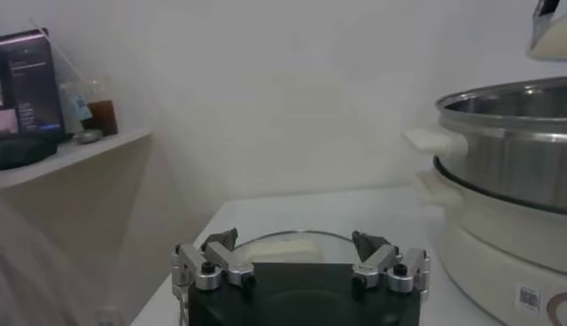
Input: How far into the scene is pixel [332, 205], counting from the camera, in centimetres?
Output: 61.6 centimetres
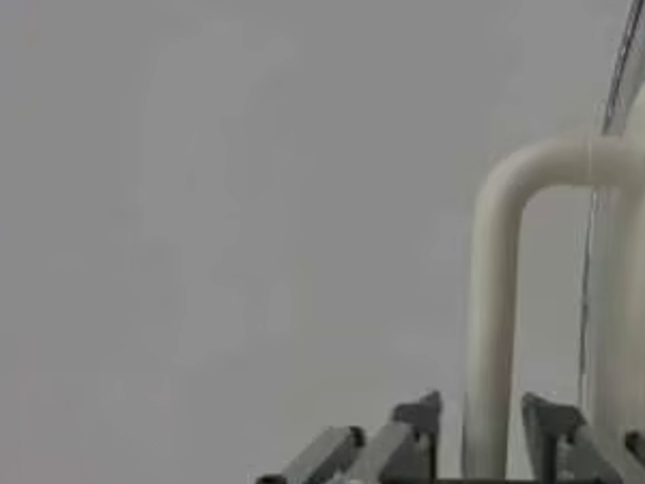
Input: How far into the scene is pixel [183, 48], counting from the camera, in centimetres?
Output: 47.0 centimetres
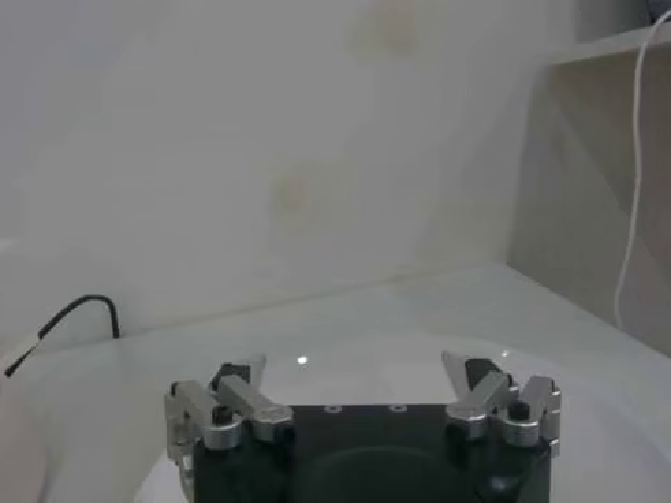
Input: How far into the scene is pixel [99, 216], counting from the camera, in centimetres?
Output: 52.4 centimetres
